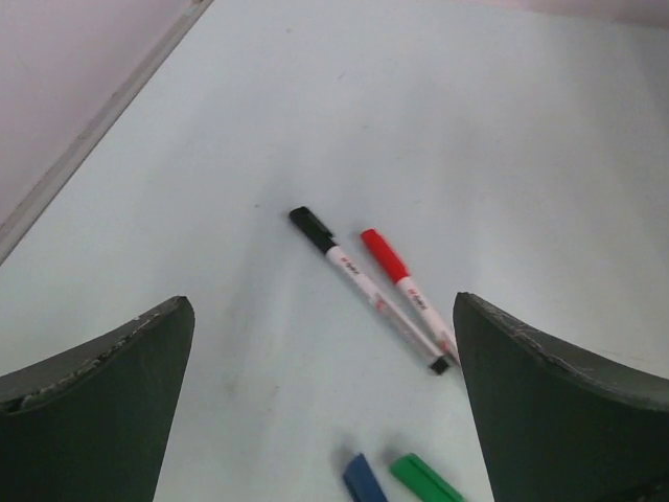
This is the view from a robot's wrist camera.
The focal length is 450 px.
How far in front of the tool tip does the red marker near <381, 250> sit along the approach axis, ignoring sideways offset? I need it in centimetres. around 10.2 cm
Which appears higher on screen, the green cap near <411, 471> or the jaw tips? the jaw tips
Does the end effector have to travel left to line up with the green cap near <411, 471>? no
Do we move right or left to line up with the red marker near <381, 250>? right
